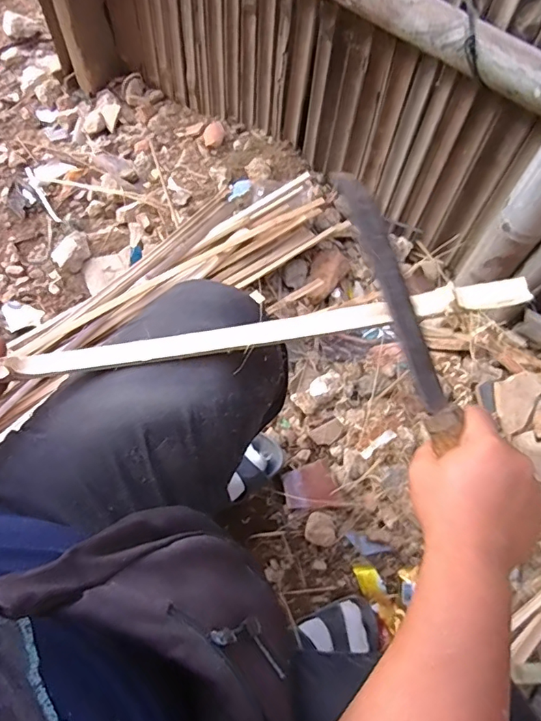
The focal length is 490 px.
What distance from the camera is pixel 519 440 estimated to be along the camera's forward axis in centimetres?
81.3

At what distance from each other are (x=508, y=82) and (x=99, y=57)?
863mm

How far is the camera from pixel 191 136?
104.1 centimetres

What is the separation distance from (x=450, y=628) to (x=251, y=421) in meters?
0.246

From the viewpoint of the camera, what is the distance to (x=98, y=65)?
1087 mm

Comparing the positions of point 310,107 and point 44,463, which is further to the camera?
point 310,107

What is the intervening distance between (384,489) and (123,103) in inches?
38.51

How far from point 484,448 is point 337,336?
1.768 ft

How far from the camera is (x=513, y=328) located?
87.0 centimetres

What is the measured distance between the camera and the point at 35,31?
1179 millimetres

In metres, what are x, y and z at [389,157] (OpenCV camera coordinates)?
(0.212, -0.364, 0.889)

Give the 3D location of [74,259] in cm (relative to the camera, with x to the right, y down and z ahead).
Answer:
(-37.9, -19.3, 93.9)

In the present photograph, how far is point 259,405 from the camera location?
48.4cm

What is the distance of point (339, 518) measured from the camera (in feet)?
2.559

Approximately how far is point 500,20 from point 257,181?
45.9 centimetres

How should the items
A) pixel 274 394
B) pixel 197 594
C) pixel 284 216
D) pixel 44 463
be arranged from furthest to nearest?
pixel 284 216
pixel 274 394
pixel 44 463
pixel 197 594

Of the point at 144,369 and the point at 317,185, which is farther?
the point at 317,185

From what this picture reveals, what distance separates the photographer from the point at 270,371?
19.14 inches

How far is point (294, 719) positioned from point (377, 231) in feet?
1.224

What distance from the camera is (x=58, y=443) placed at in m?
0.425

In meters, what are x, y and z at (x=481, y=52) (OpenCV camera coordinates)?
(0.268, -0.390, 0.634)

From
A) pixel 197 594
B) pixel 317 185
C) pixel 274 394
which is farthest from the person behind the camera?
pixel 317 185

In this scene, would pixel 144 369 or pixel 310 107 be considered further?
pixel 310 107
